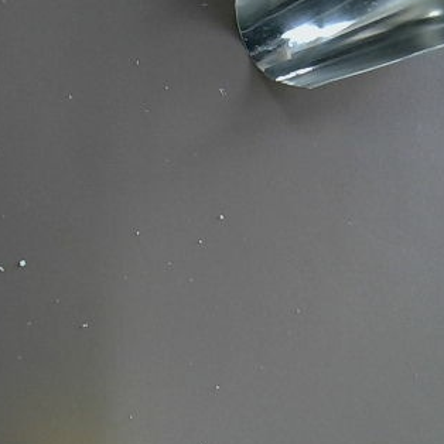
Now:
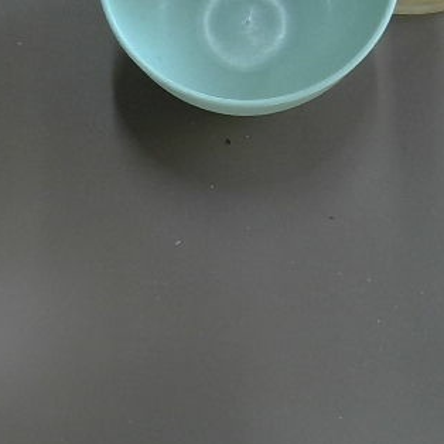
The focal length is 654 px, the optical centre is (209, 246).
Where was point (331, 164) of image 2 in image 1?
out of view
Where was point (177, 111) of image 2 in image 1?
out of view
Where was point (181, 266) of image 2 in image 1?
out of view
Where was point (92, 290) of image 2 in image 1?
out of view
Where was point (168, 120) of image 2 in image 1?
out of view
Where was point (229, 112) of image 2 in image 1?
out of view
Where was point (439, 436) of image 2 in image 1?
[92, 28]
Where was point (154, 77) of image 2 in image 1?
out of view
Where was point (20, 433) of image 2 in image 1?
out of view
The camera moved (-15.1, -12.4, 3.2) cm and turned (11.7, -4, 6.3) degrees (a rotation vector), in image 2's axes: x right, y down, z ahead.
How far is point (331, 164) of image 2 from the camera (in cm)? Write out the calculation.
Same point in image 1: out of view, so can't triangulate
Depth ≈ 33.2 cm
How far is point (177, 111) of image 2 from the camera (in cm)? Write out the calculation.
Same point in image 1: out of view, so can't triangulate
Depth ≈ 34.1 cm
